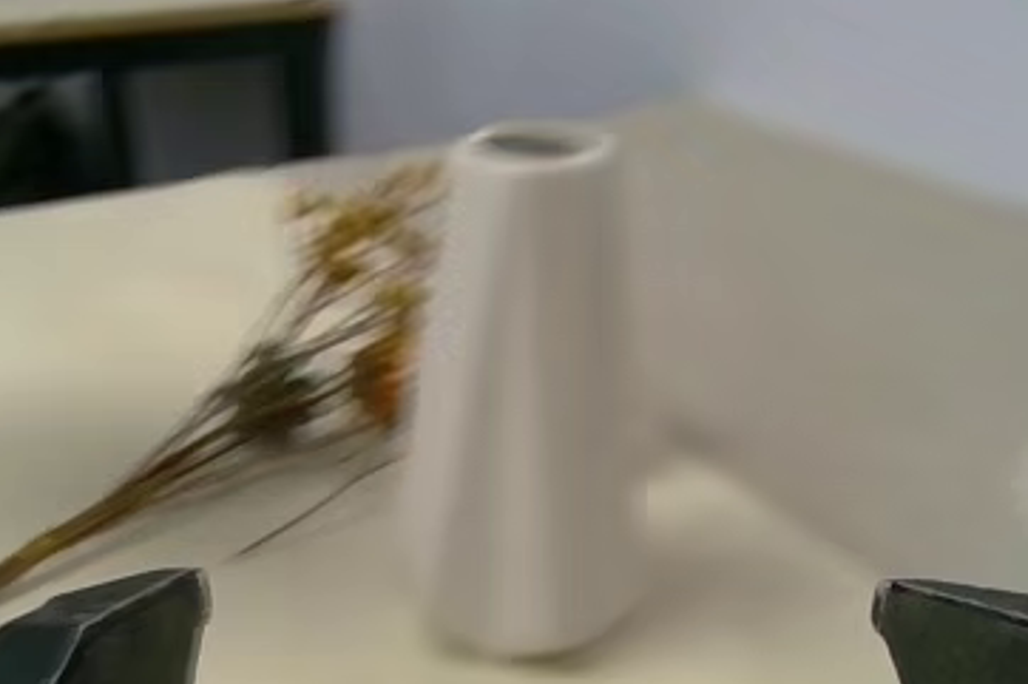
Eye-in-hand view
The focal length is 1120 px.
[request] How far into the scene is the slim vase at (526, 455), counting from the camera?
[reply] roughly 11.8 inches
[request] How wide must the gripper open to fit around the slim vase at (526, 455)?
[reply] roughly 2.4 inches
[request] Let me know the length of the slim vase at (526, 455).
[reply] roughly 5.8 inches
